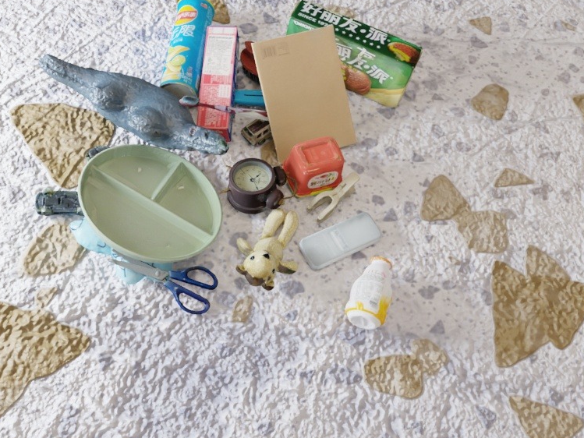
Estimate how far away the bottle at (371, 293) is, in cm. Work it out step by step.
Opposite edges: (384, 258), (360, 328)
True size ≈ 11.3 cm
Size in pixels = √((384 − 360)² + (328 − 258)²) = 74 px
Focal length ≈ 720 px
Depth = focal length × true size ÷ size in pixels = 720 × 11.3 ÷ 74 = 109.9 cm
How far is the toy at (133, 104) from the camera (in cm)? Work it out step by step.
Opposite edges: (40, 57), (226, 151)
True size ≈ 34.2 cm
Size in pixels = √((226 − 40)² + (151 − 57)²) = 208 px
Depth = focal length × true size ÷ size in pixels = 720 × 34.2 ÷ 208 = 118.4 cm
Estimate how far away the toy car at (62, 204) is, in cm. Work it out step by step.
Opposite edges: (35, 203), (79, 202)
True size ≈ 6.9 cm
Size in pixels = √((79 − 35)² + (203 − 202)²) = 44 px
Depth = focal length × true size ÷ size in pixels = 720 × 6.9 ÷ 44 = 112.9 cm
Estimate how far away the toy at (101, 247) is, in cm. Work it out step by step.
Opposite edges: (74, 221), (167, 270)
True size ≈ 16.2 cm
Size in pixels = √((167 − 74)² + (270 − 221)²) = 105 px
Depth = focal length × true size ÷ size in pixels = 720 × 16.2 ÷ 105 = 111.1 cm
